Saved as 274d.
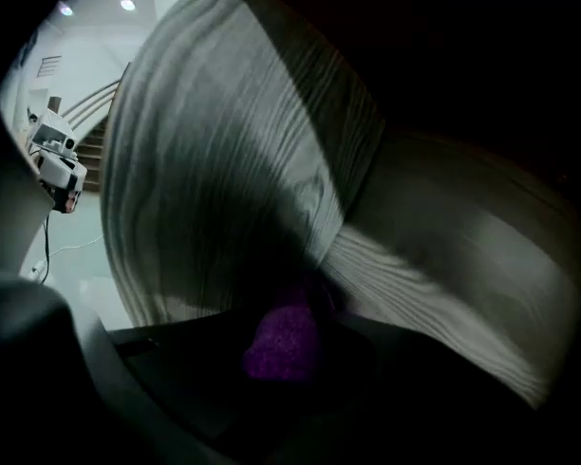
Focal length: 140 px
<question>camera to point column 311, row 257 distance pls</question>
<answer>~11.7 cm</answer>
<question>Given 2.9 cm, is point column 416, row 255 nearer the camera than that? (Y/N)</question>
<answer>N</answer>
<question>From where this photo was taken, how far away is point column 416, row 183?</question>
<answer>~7.4 cm</answer>
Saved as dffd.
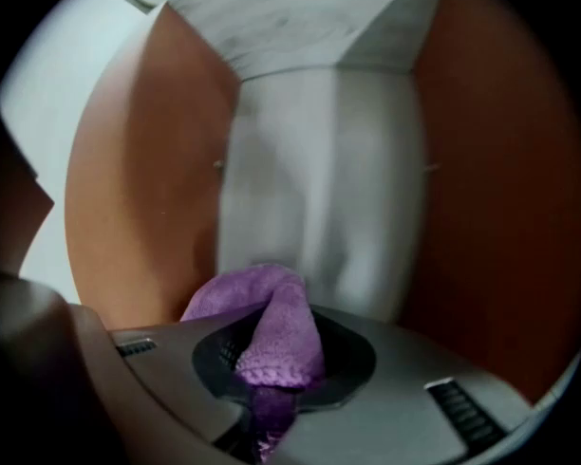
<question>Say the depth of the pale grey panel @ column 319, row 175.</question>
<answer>~11.6 cm</answer>
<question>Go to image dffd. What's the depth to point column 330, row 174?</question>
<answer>~11.4 cm</answer>
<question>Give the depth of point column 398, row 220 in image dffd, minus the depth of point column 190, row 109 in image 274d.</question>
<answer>6.5 cm</answer>
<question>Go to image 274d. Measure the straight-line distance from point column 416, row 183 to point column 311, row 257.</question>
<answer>~9.5 cm</answer>
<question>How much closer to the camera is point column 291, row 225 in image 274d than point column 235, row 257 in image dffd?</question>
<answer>5.0 cm</answer>
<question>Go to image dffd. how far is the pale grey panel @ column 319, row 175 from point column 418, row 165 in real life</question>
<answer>~9.2 cm</answer>
